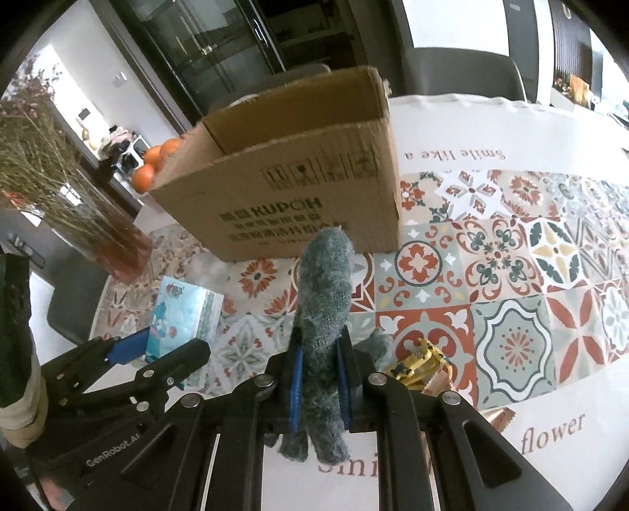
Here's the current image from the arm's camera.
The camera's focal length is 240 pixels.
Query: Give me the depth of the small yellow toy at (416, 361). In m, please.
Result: 0.165 m
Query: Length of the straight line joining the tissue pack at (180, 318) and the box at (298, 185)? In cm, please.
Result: 12.7 cm
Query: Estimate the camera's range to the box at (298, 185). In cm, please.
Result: 17.6 cm
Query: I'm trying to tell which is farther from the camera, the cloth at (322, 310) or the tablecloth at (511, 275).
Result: the tablecloth
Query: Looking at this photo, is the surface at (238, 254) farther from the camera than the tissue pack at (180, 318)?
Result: yes
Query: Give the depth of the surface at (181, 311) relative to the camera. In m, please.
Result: 0.138 m
